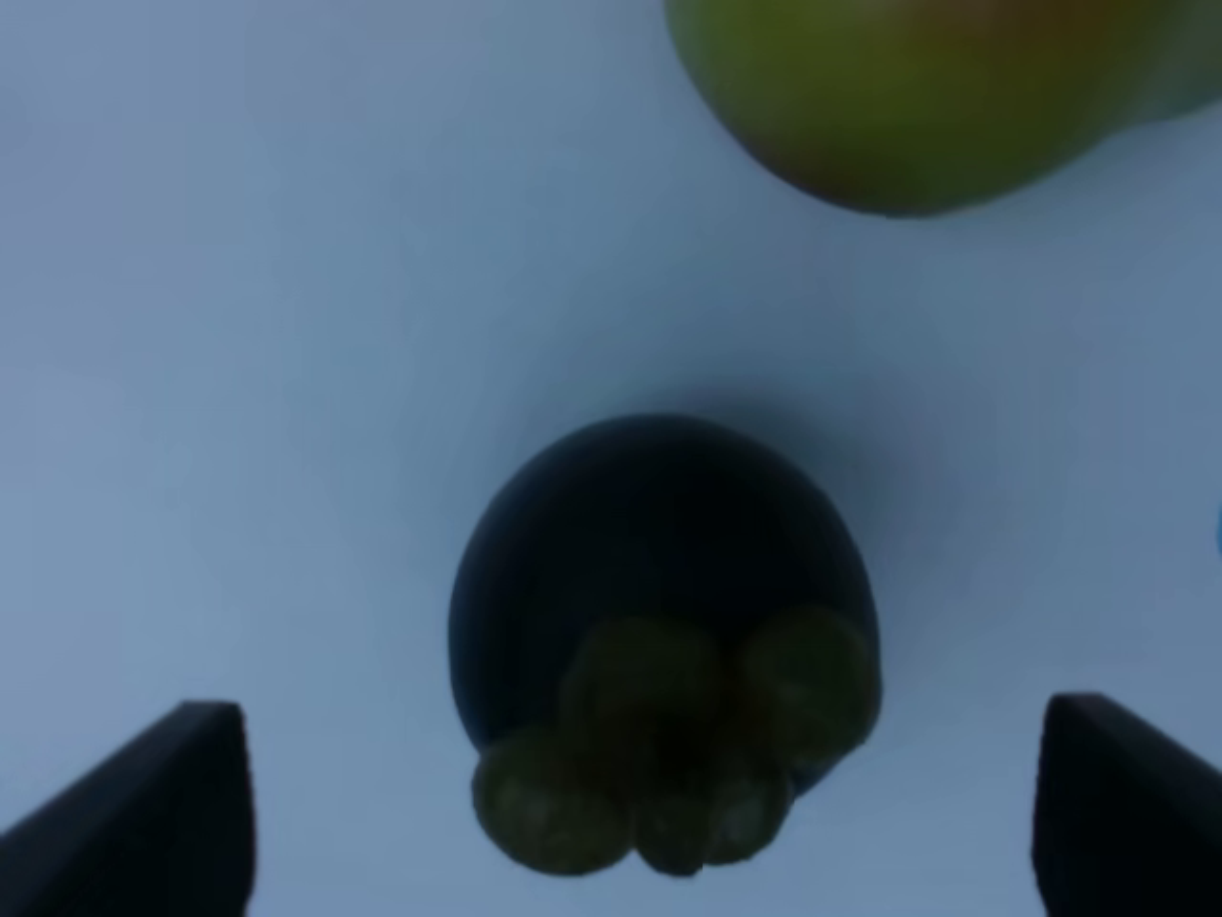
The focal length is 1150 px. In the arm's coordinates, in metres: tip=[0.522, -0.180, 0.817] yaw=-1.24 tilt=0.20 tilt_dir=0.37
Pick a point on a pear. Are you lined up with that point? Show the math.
Pear: pixel (892, 106)
Going straight down, the gripper lands at: (645, 661)
Gap right in the image ≈ 0.029 m
Gap up in the image ≈ 0.068 m
Image right, in the arm's axes = (cos(yaw), sin(yaw)) = (cos(-1.24), sin(-1.24)) = (0.325, -0.946)
Image up, in the arm's axes = (-sin(yaw), cos(yaw)) = (0.946, 0.325)
Move = gap right * image right + gap up * image up = 0.029 * (0.325, -0.946) + 0.068 * (0.946, 0.325) = (0.074, -0.005) m
Target = tip + move = (0.522, -0.180) + (0.074, -0.005) = (0.596, -0.185) m
Length of the move = sqrt(0.074^2 + (-0.005)^2) = 0.074 m
Lined up (within 0.02 m)? 0.074 >= 0.02, so no
